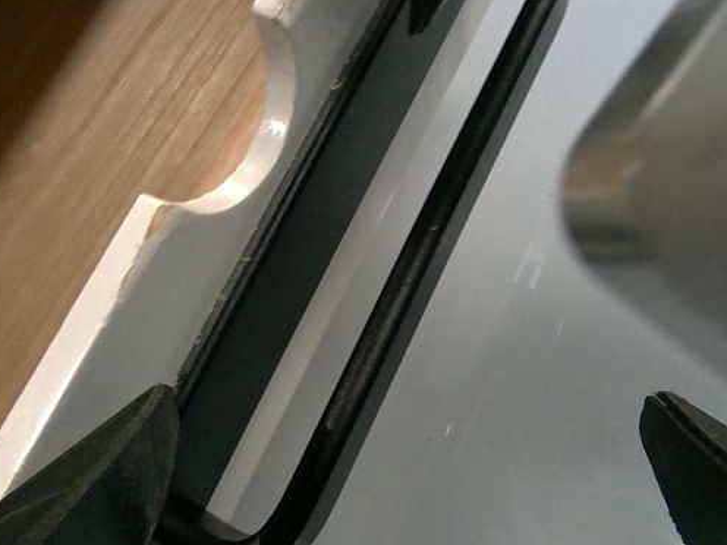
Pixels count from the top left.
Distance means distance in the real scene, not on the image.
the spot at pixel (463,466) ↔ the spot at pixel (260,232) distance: 7.2 inches.
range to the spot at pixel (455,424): 10.6 inches.
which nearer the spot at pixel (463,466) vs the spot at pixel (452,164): The spot at pixel (452,164).
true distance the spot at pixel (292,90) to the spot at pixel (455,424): 7.6 inches.
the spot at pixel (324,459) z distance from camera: 4.1 inches.
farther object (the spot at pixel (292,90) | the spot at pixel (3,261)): The spot at pixel (3,261).
